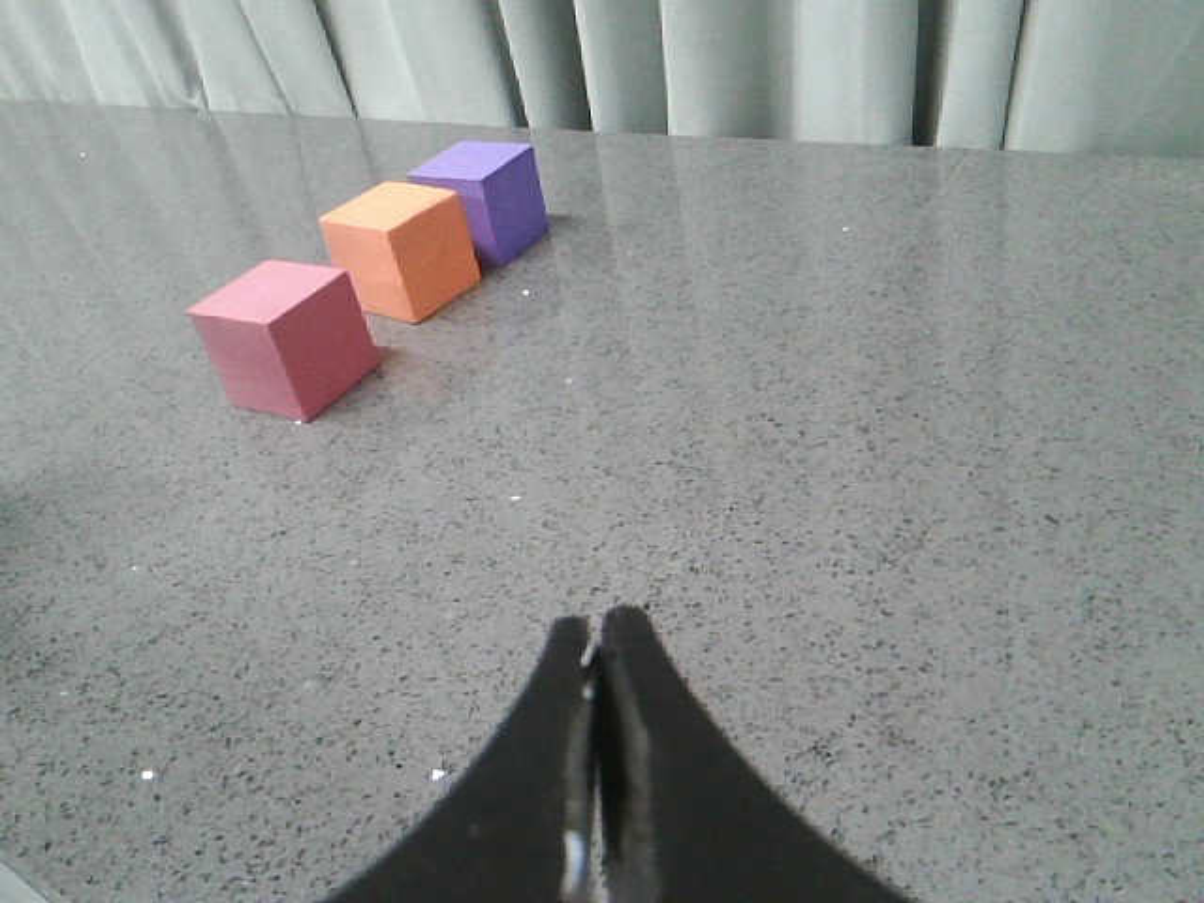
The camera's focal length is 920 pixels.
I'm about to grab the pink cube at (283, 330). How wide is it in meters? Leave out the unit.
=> 0.082
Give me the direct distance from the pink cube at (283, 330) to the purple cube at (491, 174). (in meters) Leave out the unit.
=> 0.183
